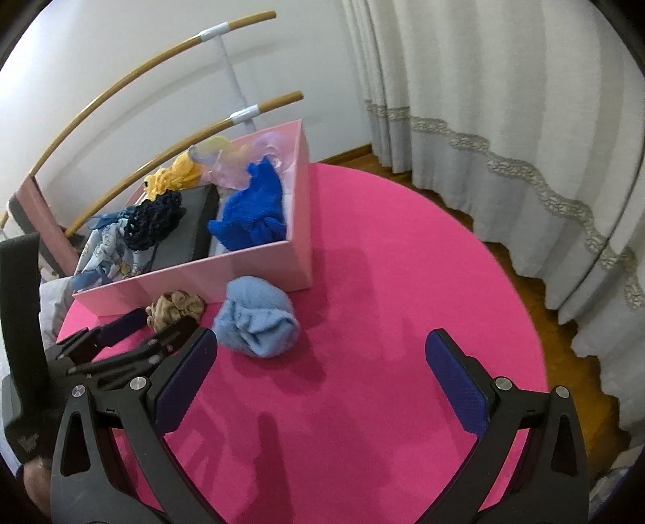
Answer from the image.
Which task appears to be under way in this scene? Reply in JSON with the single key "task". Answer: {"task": "sorting scrunchies and cloth items into or out of a box"}
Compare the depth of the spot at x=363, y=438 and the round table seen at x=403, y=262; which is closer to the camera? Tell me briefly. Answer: Should be the spot at x=363, y=438.
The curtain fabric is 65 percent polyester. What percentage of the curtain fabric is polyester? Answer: 65 percent
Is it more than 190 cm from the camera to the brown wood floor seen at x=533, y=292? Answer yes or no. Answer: no
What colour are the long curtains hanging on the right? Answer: The curtains are white or off-white.
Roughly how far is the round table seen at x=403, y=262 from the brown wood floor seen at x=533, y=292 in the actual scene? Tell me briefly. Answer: Approximately 103.5 cm.
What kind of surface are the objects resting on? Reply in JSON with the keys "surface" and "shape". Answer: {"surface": "table", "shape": "rounded"}
